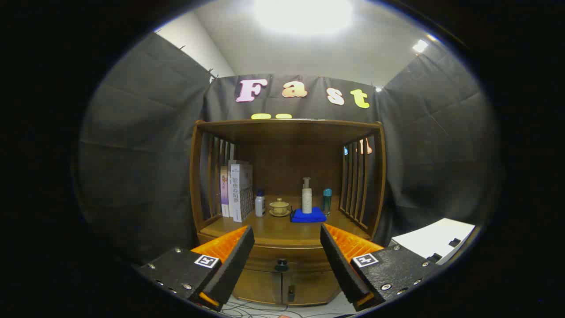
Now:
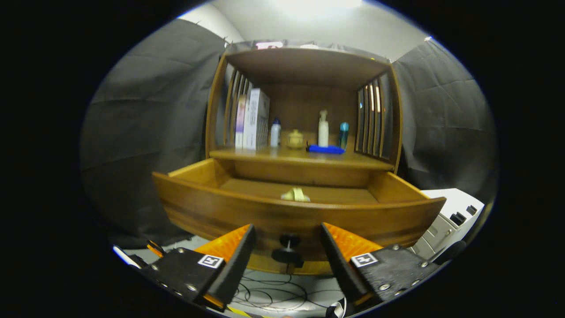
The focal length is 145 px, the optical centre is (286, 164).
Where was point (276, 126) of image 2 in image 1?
[260, 198]
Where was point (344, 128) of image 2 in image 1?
[327, 193]
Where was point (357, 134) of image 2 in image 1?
[341, 193]
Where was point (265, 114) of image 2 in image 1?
[248, 183]
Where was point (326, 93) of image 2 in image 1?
[309, 152]
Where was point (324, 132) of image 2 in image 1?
[308, 199]
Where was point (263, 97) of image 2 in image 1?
[244, 169]
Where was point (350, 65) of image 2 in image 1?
[334, 130]
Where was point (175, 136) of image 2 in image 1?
[164, 188]
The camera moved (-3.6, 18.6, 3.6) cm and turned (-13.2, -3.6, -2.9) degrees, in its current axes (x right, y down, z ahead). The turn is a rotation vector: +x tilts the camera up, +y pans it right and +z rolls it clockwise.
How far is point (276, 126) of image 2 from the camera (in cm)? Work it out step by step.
In image 1: (260, 198)
Lens distortion: too large to triangulate
Depth by eye ≈ 55.4 cm
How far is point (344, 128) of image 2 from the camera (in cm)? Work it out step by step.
In image 1: (327, 193)
Lens distortion: too large to triangulate
Depth by eye ≈ 55.6 cm
